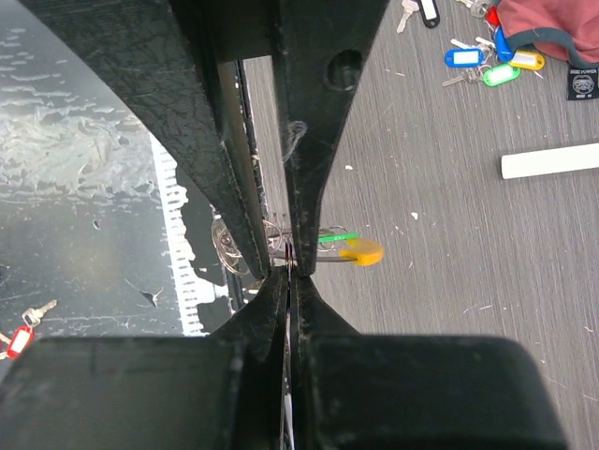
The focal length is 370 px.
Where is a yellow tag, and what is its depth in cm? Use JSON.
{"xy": [525, 60], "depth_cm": 46.4}
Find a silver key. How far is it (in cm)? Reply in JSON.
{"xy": [32, 316], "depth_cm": 49.7}
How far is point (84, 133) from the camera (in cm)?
48.9
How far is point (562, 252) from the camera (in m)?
0.474
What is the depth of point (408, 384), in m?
0.032
